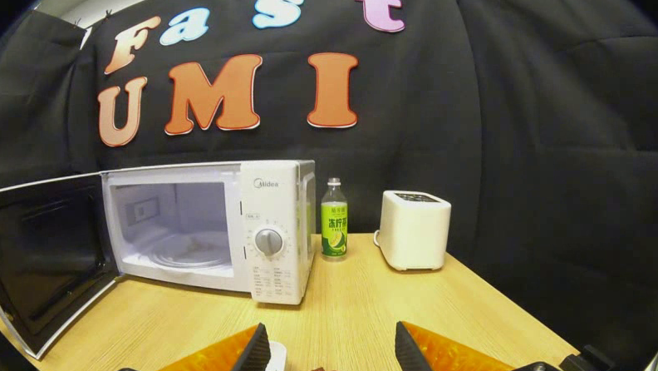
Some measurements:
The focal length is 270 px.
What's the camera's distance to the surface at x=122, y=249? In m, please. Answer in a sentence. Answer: It's about 0.433 m away.
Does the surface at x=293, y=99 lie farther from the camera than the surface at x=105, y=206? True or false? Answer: True
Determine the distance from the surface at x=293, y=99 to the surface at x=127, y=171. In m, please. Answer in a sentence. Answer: That's roughly 0.584 m.
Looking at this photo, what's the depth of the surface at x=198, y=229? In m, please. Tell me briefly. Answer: Roughly 0.657 m.
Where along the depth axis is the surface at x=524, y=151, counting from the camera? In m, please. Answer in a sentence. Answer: It's about 0.692 m away.
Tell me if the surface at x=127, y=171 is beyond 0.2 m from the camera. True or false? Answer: True
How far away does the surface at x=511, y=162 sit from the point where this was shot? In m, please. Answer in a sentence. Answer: I'd estimate 0.746 m.
